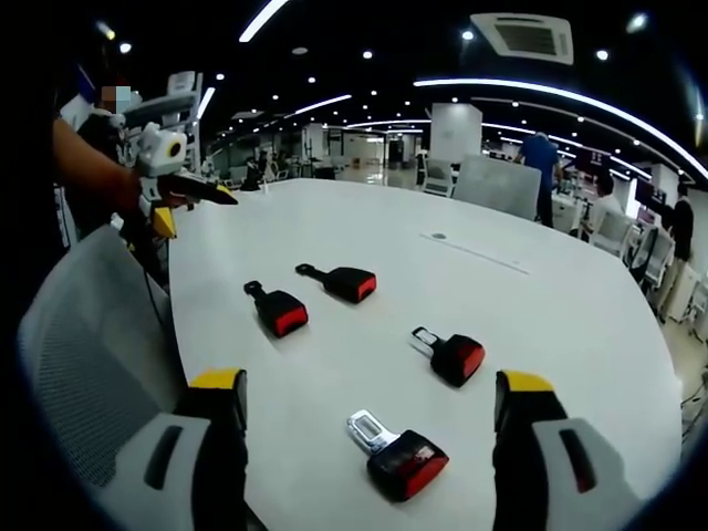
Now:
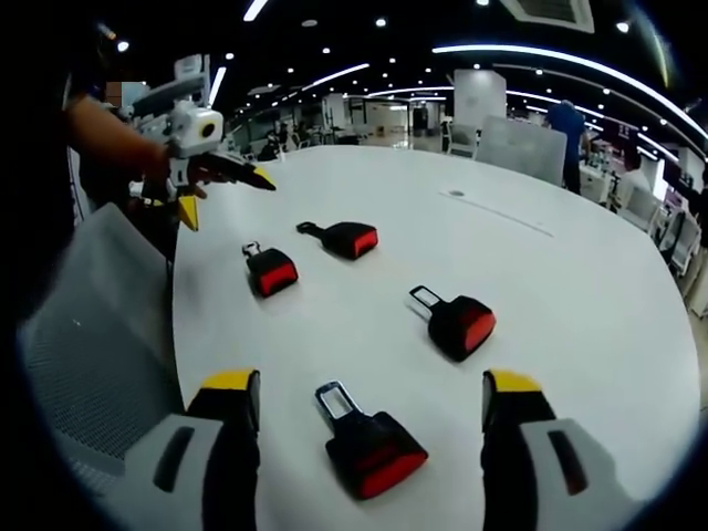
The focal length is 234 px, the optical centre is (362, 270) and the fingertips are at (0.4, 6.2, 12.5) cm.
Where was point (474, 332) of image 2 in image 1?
[469, 363]
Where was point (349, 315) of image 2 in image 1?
[360, 354]
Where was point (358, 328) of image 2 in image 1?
[371, 364]
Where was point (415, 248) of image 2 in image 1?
[408, 291]
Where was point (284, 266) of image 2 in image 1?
[296, 309]
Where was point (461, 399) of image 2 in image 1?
[466, 417]
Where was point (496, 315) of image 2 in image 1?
[485, 349]
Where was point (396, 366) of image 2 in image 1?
[408, 395]
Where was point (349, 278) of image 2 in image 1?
[354, 320]
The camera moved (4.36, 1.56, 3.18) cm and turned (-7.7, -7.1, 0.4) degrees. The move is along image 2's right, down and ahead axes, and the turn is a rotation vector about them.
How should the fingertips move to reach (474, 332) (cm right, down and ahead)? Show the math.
In image 1: (469, 363)
Lens distortion: too large to triangulate
Estimated depth ≈ 16.5 cm
Right of the camera ≈ 8.8 cm
Down from the camera ≈ 4.9 cm
From the fingertips = (right, down, depth) - fingertips = (8.8, 4.9, 16.5) - (0.4, 6.2, 12.5) = (8.4, -1.3, 4.0) cm
Is that point where the fingertips would close? no
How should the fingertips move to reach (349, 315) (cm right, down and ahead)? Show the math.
In image 1: (360, 354)
Lens distortion: small
Without the rotation = (360, 354) rotated by (7.7, 7.1, -0.4) degrees = (389, 320)
Shift in x = 389 - 349 = 40 px
Pixels from centre = 389 - 362 = 27 px
Depth = (focal length × move right - pixels from centre × move ahead) / shift = (234 × 4.36 - 27 × 3.18) / 40 = (1020.24 - 85.86) / 40 = 934.38 / 40 = 23.4 cm
Right of the camera = (x - centre x) × depth / focal length = (349 - 362) × 23.4 / 234 = -1.3 cm
Down from the camera = (y - centre y) × depth / focal length = (315 - 270) × 23.4 / 234 = 4.5 cm
From the fingertips = (right, down, depth) - fingertips = (-1.3, 4.5, 23.4) - (0.4, 6.2, 12.5) = (-1.7, -1.7, 10.9) cm
Is that point where the fingertips would close? no
